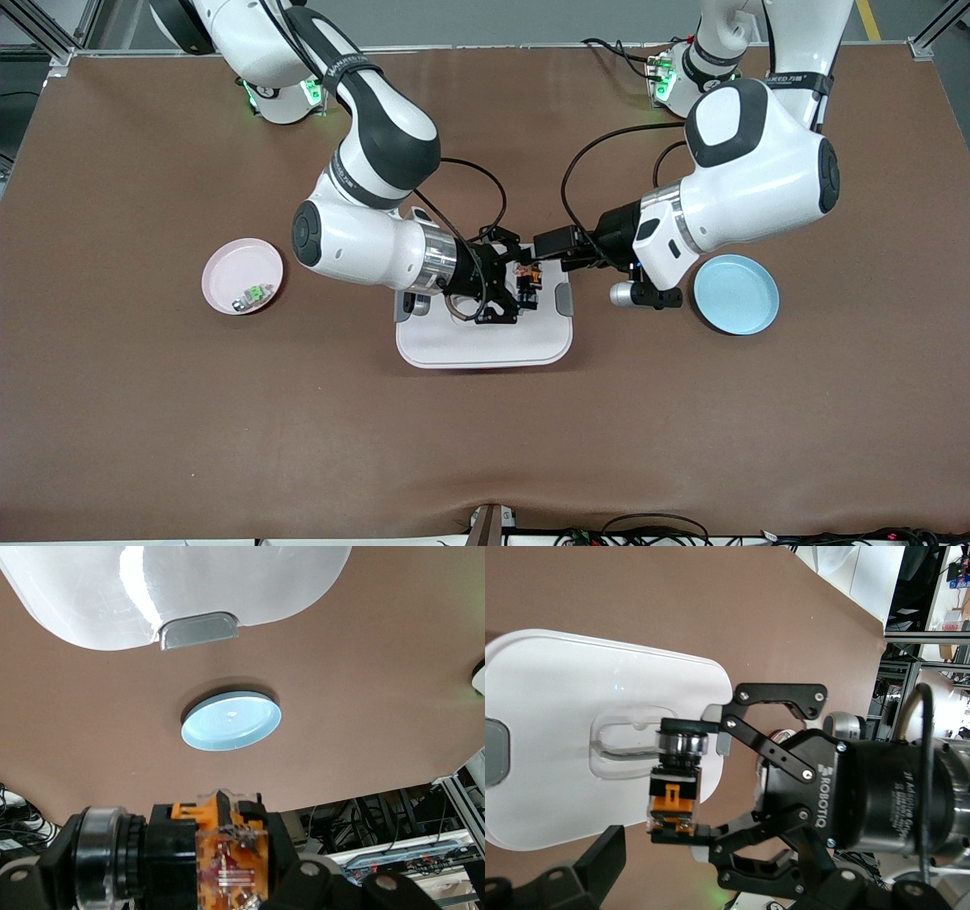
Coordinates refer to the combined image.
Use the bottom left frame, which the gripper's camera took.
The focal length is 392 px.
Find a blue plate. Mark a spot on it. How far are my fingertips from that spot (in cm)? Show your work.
Where the fingertips would meet: pixel (174, 827), depth ~ 16.4 cm
Blue plate: pixel (231, 722), depth ~ 72.5 cm
Forward = object depth - fingertip depth = 72.5 - 16.4 = 56.1 cm
Right of the fingertips ~ 6.7 cm
Down from the fingertips ~ 0.7 cm
Straight-line distance = sqrt(forward**2 + right**2 + down**2) = sqrt(56.1**2 + 6.7**2 + 0.7**2) = 56.5 cm
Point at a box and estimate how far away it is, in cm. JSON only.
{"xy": [279, 554], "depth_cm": 26.6}
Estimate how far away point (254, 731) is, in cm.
76.1
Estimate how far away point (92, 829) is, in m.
0.13
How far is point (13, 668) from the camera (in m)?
0.53
